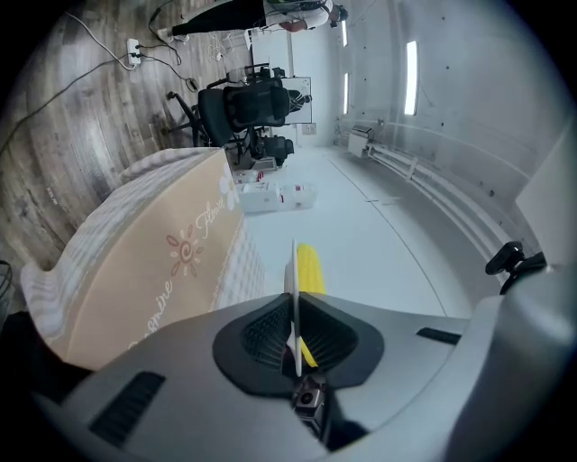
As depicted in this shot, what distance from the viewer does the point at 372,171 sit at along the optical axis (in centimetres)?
274.7

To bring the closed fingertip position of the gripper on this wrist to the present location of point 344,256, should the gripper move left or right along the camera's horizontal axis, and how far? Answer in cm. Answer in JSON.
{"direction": "right", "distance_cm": 48.4}

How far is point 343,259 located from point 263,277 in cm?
68.7

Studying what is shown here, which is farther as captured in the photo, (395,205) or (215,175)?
(395,205)

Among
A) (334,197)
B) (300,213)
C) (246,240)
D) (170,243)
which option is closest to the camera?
(170,243)

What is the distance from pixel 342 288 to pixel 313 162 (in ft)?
10.286

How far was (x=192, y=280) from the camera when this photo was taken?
250 millimetres

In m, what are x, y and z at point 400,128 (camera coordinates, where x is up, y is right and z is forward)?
(2.106, 2.390, 2.056)

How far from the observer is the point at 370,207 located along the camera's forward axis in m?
1.705

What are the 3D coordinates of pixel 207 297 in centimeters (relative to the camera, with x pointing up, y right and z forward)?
(-18.1, -20.8, 29.3)

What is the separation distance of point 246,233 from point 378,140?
3813mm

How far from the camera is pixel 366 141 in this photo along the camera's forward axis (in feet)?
8.646

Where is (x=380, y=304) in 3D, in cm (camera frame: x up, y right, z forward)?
(-57.1, 66.3, 80.2)

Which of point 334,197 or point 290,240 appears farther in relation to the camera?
point 334,197

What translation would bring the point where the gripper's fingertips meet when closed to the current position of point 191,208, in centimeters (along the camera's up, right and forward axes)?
(9.3, -23.4, 16.3)

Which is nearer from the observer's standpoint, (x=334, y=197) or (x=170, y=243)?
(x=170, y=243)

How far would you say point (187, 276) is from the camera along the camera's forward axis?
0.238m

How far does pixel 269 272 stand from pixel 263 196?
0.910m

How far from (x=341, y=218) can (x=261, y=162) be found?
2528 millimetres

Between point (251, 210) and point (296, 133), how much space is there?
14.316 ft

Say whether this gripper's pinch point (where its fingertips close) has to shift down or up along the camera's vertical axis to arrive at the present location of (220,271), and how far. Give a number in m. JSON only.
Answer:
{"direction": "down", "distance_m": 0.083}

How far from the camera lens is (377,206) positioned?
1.714 m

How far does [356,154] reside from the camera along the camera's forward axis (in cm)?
316.7

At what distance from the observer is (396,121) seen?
2051 mm

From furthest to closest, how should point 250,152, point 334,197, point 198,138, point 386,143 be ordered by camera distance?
1. point 386,143
2. point 250,152
3. point 334,197
4. point 198,138

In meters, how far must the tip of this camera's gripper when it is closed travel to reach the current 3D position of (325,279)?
0.999

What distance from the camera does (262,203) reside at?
1.640 meters
